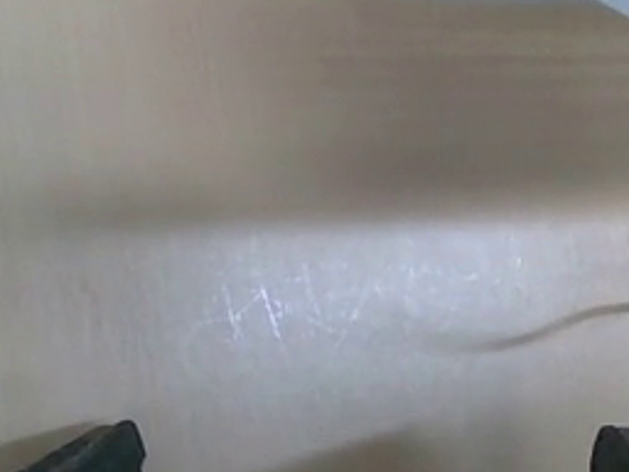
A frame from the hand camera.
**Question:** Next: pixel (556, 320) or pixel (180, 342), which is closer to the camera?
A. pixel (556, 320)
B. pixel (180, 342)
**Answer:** B

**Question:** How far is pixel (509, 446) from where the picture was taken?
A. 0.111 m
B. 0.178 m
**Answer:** B

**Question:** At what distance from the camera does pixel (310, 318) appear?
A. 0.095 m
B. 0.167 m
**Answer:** B

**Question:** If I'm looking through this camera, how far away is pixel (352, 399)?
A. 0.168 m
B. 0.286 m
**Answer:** A

